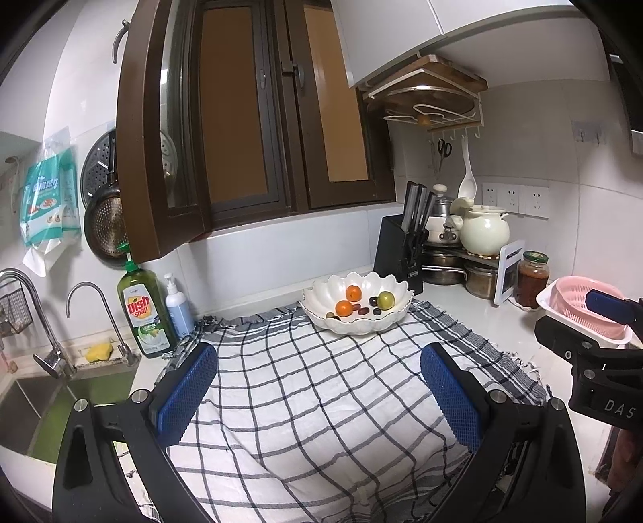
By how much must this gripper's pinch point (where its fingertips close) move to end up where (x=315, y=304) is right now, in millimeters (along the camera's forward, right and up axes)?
(534, -8, -48)

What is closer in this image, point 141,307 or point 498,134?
point 141,307

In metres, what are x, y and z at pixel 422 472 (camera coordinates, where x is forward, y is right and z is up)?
(0.219, 0.133, -0.254)

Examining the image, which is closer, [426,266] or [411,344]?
[411,344]

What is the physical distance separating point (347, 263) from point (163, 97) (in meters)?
0.766

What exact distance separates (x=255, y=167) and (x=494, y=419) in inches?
33.36

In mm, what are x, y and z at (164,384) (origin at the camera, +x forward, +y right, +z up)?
(75, -59, -43)

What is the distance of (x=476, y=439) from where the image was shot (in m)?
0.055

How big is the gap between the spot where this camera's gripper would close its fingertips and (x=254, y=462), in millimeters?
272

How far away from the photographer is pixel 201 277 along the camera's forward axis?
2.072ft

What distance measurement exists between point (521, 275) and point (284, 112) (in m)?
0.851

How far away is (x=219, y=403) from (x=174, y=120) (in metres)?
0.654

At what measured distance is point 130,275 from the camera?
470 mm

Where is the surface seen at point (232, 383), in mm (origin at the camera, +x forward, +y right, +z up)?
(433, -170, -216)

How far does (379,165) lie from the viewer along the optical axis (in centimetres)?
83.2

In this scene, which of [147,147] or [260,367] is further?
[260,367]

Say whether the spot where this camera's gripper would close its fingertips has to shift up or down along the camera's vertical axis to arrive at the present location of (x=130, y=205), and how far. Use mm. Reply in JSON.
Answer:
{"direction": "up", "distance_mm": 141}

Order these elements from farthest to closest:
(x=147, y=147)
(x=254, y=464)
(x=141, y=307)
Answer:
(x=141, y=307)
(x=147, y=147)
(x=254, y=464)

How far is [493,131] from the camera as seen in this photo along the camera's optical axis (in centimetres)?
55.0

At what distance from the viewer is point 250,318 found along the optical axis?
664 mm

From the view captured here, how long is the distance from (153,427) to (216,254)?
62.7cm

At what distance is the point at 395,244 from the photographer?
0.660 meters

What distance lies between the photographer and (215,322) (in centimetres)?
63.0

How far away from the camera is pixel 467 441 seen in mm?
59

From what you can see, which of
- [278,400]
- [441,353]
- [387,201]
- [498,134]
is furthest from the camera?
[387,201]

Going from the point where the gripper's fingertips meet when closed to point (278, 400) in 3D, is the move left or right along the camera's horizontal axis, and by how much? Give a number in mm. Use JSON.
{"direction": "left", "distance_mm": 70}

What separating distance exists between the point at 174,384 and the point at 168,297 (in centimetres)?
57.8
